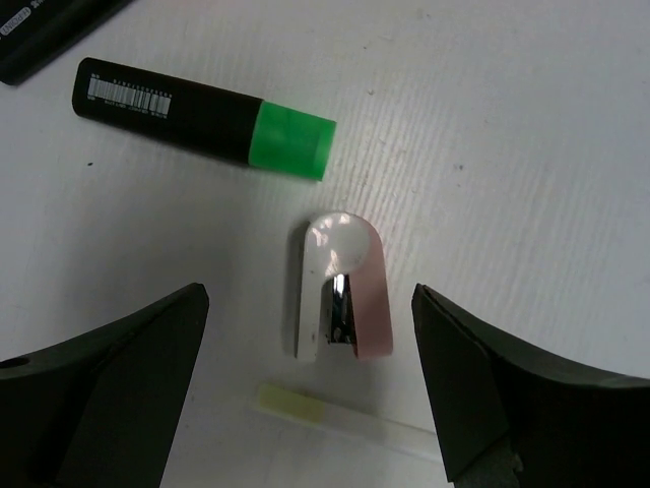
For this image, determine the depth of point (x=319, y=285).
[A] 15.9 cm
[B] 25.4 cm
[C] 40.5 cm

A

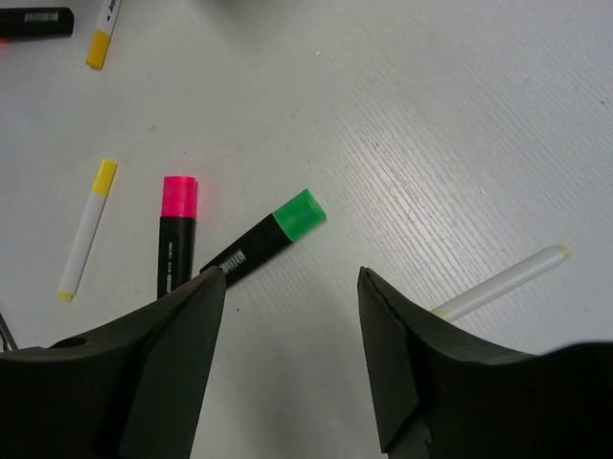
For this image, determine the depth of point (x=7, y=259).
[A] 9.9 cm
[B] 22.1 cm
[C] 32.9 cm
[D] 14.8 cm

C

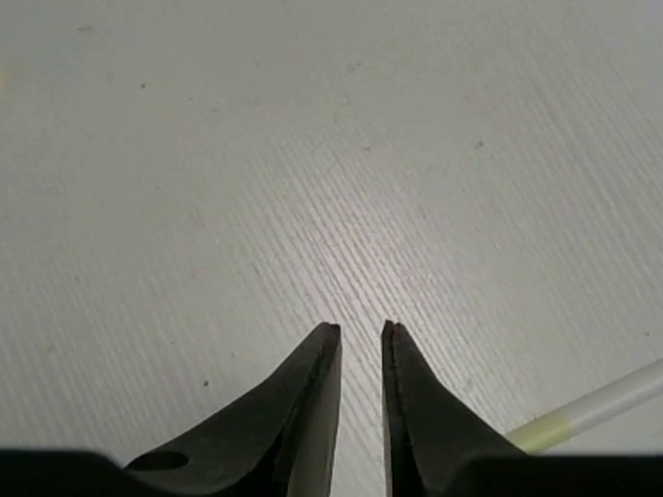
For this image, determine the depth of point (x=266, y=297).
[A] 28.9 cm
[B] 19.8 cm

A

